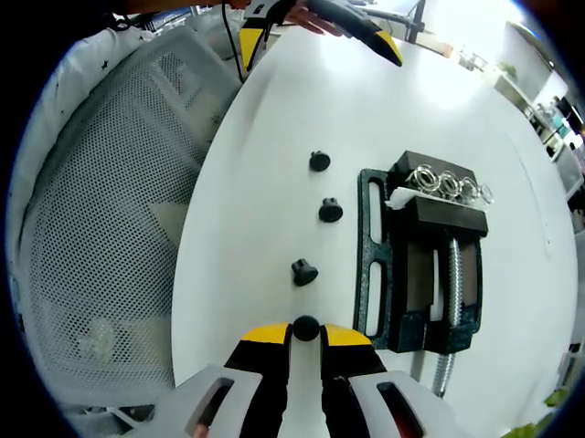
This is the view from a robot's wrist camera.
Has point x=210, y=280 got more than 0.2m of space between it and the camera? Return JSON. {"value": false}
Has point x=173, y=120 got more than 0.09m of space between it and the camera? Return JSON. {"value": true}
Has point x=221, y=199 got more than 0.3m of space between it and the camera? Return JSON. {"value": false}
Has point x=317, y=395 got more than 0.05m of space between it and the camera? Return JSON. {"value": true}
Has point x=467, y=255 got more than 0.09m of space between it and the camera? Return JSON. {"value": true}
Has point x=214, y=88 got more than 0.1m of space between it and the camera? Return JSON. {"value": true}
